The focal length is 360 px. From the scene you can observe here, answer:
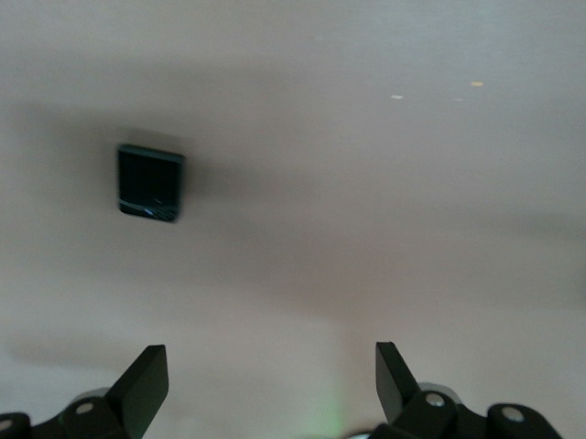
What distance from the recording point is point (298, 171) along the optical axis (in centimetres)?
40.3

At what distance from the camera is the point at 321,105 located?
37.1 cm

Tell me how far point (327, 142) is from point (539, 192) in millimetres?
252

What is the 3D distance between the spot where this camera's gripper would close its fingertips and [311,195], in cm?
26.9

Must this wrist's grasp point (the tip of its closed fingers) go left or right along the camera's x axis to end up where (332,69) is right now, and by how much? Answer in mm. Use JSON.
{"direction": "right", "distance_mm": 49}

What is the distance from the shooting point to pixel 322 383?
1.817ft

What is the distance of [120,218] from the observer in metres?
0.438

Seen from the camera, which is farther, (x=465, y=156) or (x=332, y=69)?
(x=465, y=156)

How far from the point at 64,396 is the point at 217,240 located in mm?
425

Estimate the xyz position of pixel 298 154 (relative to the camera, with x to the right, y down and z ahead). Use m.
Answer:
(0.004, -0.074, 0.394)

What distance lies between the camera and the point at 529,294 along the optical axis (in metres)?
0.467

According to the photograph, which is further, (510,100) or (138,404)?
(510,100)

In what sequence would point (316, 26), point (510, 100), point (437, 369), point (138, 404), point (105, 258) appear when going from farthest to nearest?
point (437, 369)
point (105, 258)
point (510, 100)
point (316, 26)
point (138, 404)

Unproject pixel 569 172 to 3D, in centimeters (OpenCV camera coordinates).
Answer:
(30.7, -5.4, 39.2)

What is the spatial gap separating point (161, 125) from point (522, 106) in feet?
1.254

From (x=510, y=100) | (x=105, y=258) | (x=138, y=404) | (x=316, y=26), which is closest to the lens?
(x=138, y=404)

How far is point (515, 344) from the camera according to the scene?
50.5 centimetres

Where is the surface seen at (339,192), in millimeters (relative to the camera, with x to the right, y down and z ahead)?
(51, -33, 413)

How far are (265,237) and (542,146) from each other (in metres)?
0.328

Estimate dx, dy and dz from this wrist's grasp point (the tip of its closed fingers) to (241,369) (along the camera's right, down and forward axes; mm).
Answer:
(-73, 170, 382)

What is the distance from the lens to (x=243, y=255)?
45.5 cm

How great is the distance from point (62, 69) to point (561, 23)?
492mm

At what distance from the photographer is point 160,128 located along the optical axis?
387 millimetres

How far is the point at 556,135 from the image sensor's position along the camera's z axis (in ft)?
1.230

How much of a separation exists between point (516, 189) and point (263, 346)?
393 mm

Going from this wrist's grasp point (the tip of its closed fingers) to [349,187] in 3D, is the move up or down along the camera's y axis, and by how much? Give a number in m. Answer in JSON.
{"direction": "up", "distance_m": 0.099}

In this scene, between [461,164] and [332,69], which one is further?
[461,164]
